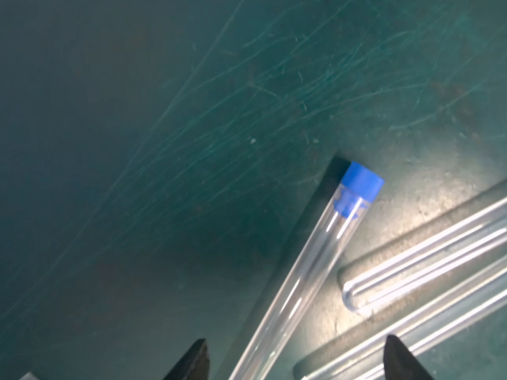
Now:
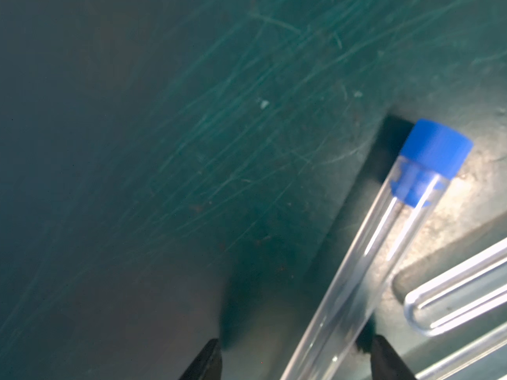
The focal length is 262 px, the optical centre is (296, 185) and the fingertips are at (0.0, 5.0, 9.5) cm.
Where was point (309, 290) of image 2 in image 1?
[274, 276]
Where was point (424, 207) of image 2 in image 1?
[354, 219]
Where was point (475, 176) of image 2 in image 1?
[393, 202]
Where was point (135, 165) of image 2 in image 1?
[157, 173]
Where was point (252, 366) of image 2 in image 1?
[226, 335]
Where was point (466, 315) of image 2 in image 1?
[387, 297]
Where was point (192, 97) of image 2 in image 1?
[204, 131]
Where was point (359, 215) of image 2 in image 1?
[313, 222]
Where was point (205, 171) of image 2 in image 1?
[207, 182]
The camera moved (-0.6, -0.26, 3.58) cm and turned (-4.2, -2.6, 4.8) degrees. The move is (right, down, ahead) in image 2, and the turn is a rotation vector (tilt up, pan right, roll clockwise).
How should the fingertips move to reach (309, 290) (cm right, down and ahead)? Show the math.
Match in image 1: (274, 276)
Lens distortion: small
Corrected for the turn = (274, 276) rotated by (4.2, 2.6, -4.8) degrees = (293, 256)
Parallax in y = 256 - 290 = -34 px
Pixels from centre = 256 - 185 = 71 px
Depth = (focal length · move down - pixels from centre · move ahead) / parallax = (262 · (-0.26) - 71 · 3.58) / (-34) = (-68.12 - 254.18) / (-34) = -322.3 / (-34) = 9.5 cm
Right of the camera ≈ 0.5 cm
Down from the camera ≈ 3.6 cm
From the fingertips = (right, down, depth) - fingertips = (0.5, 3.6, 9.5) - (0.0, 5.0, 9.5) = (0.5, -1.4, 0.0) cm
Between the fingers? maybe
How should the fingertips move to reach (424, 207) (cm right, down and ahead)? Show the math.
Match in image 1: (354, 219)
Lens distortion: small
Corrected for the turn = (354, 219) rotated by (4.2, 2.6, -4.8) degrees = (368, 194)
Parallax in x = 368 - 424 = -56 px
Pixels from centre = 368 - 296 = 72 px
Depth = (focal length · move right - pixels from centre · move ahead) / parallax = (262 · (-0.6) - 72 · 3.58) / (-56) = (-157.2 - 257.76) / (-56) = -414.96 / (-56) = 7.4 cm
Right of the camera = (x - centre x) · depth / focal length = (424 - 296) · 7.4 / 262 = 3.6 cm
Down from the camera = (y - centre y) · depth / focal length = (207 - 185) · 7.4 / 262 = 0.6 cm
From the fingertips = (right, down, depth) - fingertips = (3.6, 0.6, 7.4) - (0.0, 5.0, 9.5) = (3.6, -4.4, -2.1) cm
Between the fingers? no
